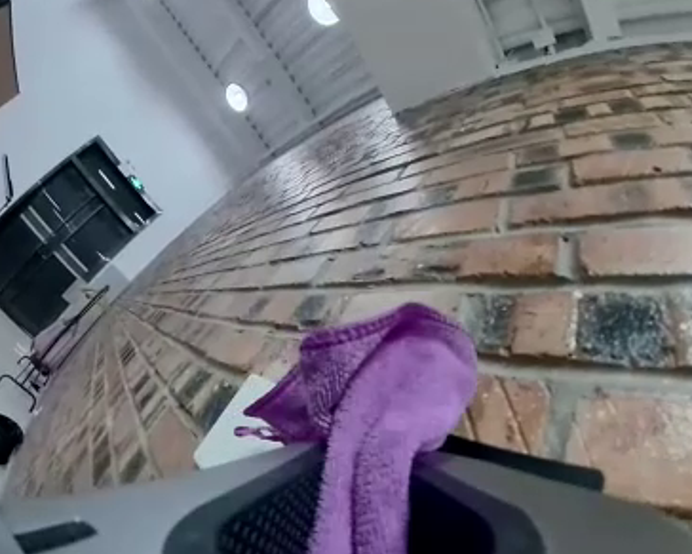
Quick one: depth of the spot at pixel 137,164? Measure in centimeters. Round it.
442

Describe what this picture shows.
A tilted, wide-angle view shows a gripper with a purple cloth in front of a brick surface, with dark doors, a white wall and round ceiling lights in the background.

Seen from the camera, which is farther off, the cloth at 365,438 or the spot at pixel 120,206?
spot at pixel 120,206

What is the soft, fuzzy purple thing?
A cloth

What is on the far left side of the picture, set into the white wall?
It is a set of dark double doors.

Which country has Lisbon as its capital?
Portugal

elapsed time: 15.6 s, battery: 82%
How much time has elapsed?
The elapsed time is 15.6 s.

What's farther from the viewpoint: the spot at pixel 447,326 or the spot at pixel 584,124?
spot at pixel 584,124

